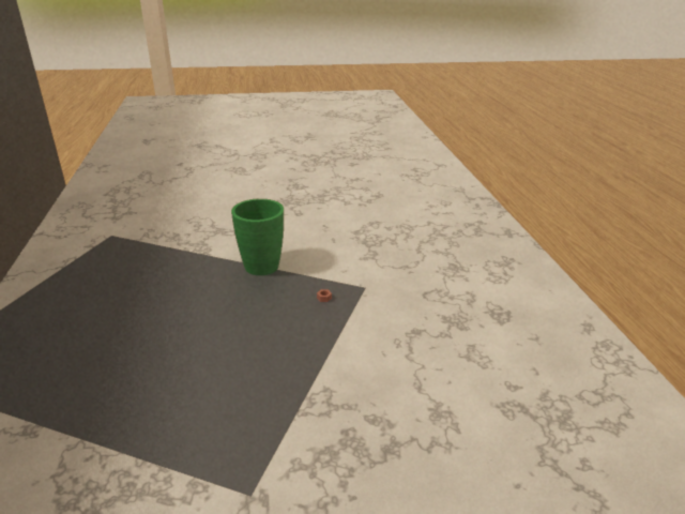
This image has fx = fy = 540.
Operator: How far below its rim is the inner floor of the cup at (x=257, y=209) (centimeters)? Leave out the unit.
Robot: 7
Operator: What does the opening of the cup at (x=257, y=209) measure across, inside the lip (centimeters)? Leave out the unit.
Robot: 5
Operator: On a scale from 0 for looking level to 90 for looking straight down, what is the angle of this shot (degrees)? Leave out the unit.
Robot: 31
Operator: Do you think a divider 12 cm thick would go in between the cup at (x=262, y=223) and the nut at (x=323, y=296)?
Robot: No
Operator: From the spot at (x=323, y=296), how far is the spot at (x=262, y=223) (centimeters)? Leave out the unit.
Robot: 10
